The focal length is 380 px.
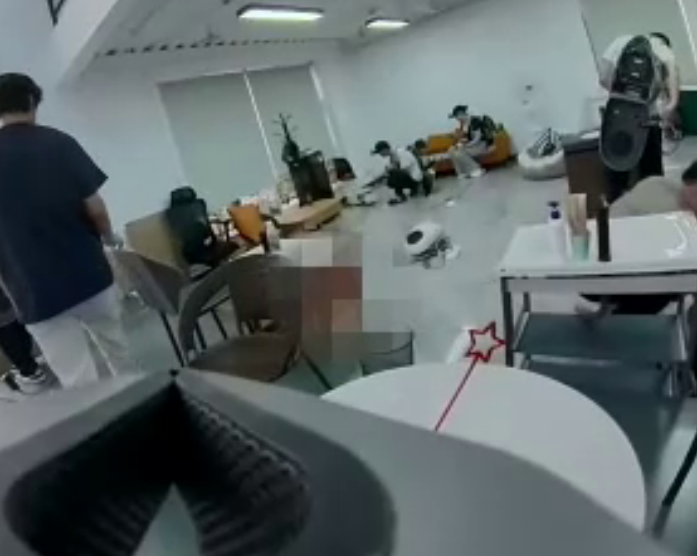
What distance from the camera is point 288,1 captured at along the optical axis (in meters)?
3.510

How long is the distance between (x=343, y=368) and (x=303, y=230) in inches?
122.88

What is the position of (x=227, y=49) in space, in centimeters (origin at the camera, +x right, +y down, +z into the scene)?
(-146.1, -313.1, 441.7)

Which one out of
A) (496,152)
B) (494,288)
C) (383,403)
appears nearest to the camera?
(383,403)

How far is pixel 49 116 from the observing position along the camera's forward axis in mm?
2716

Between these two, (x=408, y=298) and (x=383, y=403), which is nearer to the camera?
(x=383, y=403)

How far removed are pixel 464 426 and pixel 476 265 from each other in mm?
2876

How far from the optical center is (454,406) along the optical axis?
64.8cm

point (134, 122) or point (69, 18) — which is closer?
point (69, 18)

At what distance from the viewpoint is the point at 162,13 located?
264.8 centimetres

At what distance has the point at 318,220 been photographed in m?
4.974

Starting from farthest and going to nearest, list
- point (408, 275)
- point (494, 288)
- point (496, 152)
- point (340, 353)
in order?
1. point (496, 152)
2. point (408, 275)
3. point (494, 288)
4. point (340, 353)

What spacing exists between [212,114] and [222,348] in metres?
3.980

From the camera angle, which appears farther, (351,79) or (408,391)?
(351,79)

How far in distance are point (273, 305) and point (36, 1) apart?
13.505 feet

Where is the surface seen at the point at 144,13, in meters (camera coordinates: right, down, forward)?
(-1.662, -2.372, 2.504)

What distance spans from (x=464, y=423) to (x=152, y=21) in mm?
3920

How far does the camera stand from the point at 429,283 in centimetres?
327.4

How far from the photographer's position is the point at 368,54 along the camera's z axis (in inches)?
226.57

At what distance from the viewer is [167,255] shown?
3.876 m

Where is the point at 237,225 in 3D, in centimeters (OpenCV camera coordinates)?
(-117.0, -55.6, 400.7)

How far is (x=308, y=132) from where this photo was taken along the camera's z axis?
231.08 inches

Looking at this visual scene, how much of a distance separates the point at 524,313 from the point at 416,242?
2.028 m
